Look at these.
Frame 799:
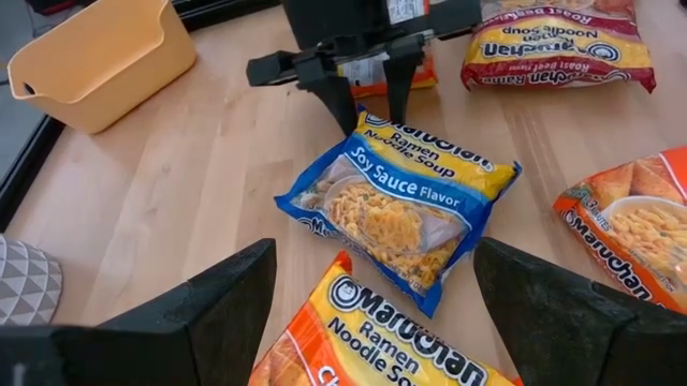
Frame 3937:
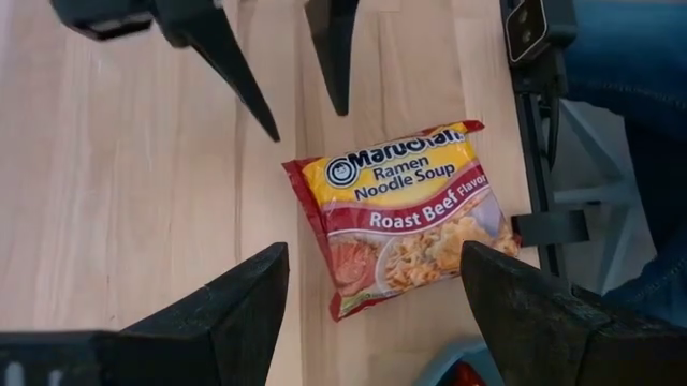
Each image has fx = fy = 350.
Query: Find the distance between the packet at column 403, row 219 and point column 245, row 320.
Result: approx. 16.8 centimetres
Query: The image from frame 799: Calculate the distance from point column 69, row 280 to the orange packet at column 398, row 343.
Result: approx. 31.5 centimetres
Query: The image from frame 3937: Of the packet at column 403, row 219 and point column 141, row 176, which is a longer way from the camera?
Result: point column 141, row 176
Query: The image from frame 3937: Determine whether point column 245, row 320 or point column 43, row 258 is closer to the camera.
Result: point column 245, row 320
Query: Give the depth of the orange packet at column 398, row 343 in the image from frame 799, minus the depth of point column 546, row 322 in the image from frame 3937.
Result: 12.2 centimetres
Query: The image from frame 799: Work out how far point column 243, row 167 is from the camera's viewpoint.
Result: approx. 33.5 centimetres
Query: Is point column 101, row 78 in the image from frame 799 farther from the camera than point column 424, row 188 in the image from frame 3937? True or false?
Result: true
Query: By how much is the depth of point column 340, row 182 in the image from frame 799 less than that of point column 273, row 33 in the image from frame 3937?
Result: 4.7 centimetres
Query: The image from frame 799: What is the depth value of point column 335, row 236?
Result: approx. 25.3 centimetres
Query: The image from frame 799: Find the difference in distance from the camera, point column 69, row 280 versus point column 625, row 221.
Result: approx. 13.0 centimetres
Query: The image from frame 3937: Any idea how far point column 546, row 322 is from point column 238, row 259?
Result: approx. 22.3 centimetres
